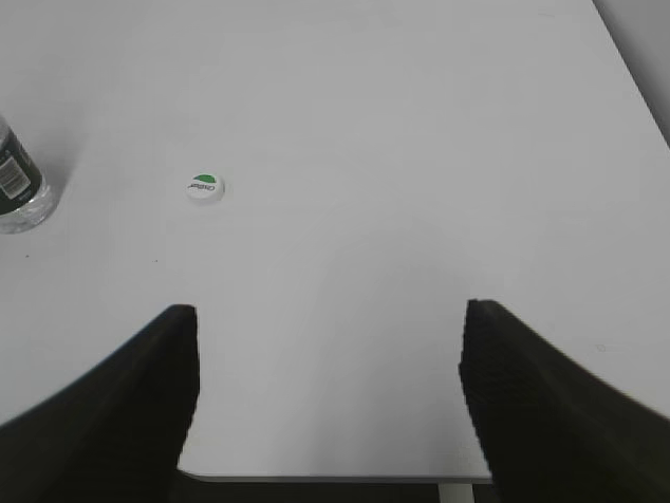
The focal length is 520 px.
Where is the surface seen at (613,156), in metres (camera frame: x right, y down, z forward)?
(0.246, -0.084, 0.459)

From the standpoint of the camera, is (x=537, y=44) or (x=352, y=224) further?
(x=537, y=44)

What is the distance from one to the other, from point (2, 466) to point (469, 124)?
478 millimetres

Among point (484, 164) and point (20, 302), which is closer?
point (20, 302)

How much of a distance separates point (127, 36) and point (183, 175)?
236mm

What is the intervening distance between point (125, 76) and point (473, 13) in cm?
39.3

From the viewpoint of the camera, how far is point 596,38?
55.8 centimetres

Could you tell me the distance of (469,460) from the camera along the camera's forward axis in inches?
12.61

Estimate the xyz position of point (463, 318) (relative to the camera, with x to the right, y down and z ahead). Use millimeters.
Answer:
(92, 48, 373)

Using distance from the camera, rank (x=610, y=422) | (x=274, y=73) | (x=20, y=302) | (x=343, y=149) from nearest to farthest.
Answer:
(x=610, y=422) → (x=20, y=302) → (x=343, y=149) → (x=274, y=73)

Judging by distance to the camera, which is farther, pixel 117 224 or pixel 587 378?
pixel 117 224

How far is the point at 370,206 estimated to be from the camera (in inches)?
17.08

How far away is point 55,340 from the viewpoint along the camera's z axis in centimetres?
37.2

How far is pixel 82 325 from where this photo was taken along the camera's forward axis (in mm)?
378

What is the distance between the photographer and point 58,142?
1.598 feet

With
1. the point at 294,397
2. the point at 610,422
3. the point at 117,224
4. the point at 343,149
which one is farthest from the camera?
the point at 343,149

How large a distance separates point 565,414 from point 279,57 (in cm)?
53.9

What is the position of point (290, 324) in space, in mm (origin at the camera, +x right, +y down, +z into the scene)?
(-32, 53, 374)

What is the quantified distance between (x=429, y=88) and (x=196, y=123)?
0.234 metres

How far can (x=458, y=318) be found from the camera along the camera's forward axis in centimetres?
37.3

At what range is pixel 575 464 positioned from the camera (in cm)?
7.2

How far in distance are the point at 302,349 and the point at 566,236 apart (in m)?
0.226

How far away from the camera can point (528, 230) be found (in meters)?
0.416
